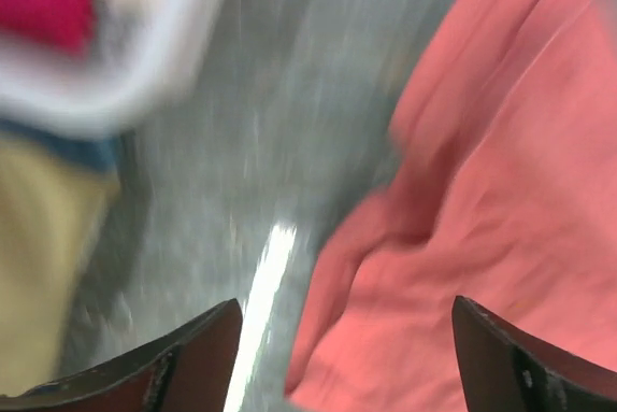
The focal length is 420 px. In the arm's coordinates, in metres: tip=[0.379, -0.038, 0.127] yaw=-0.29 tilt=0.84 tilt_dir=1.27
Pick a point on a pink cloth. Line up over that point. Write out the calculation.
Pink cloth: pixel (56, 22)
Where the gripper would land: (345, 282)
Offset right in the image ≈ -0.151 m
Offset up in the image ≈ 0.141 m
Image right, in the arm's axes = (cos(yaw), sin(yaw)) = (cos(-0.29), sin(-0.29)) = (0.958, -0.286)
Image up, in the arm's axes = (-sin(yaw), cos(yaw)) = (0.286, 0.958)
Move = offset right × image right + offset up × image up = -0.151 × (0.958, -0.286) + 0.141 × (0.286, 0.958) = (-0.104, 0.178) m
New position = tip + move = (0.379, -0.038) + (-0.104, 0.178) = (0.275, 0.140) m
Length of the move = √((-0.104)² + 0.178²) = 0.206 m
Lined up to begin with (within 0.02 m)? 0.206 ≥ 0.02, so no
